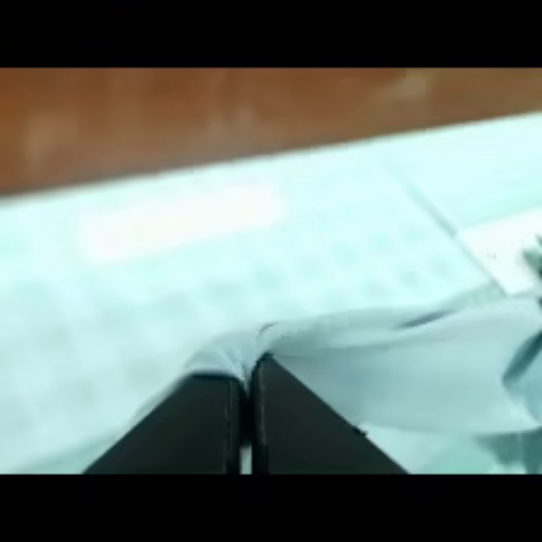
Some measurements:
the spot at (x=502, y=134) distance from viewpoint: 124 cm
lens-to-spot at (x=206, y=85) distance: 83 cm
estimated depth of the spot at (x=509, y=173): 116 cm
